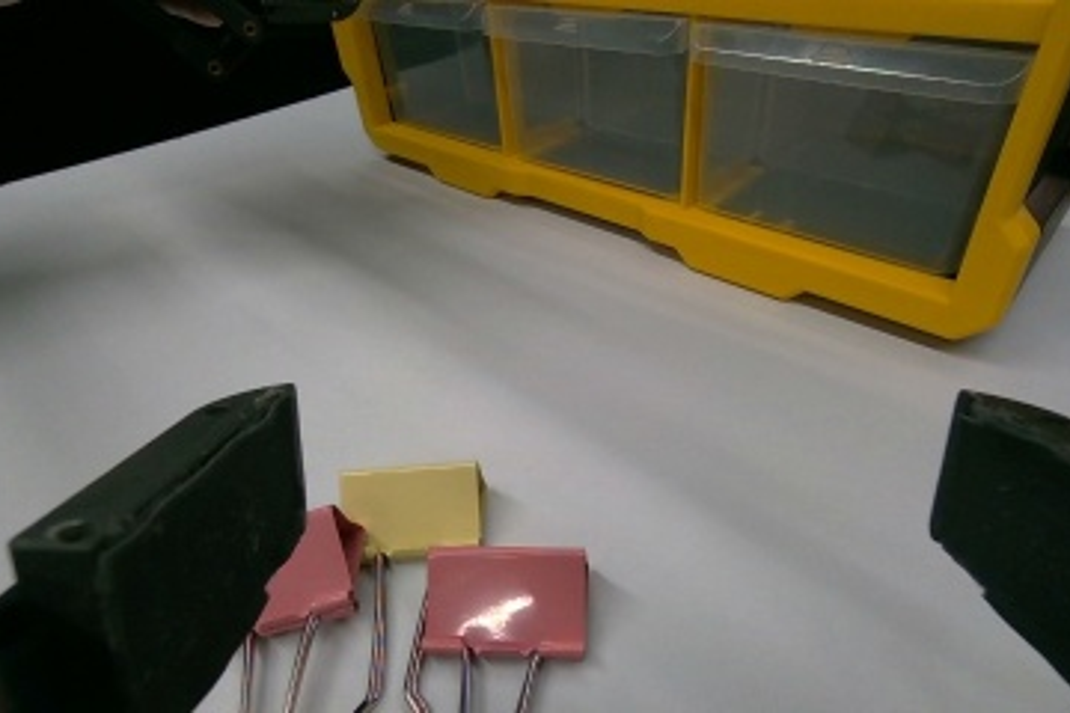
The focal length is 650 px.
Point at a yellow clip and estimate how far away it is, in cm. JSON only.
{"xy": [411, 506], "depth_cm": 18.9}
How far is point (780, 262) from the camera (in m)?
0.271
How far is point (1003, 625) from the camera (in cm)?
16.0
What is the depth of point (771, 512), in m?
0.192
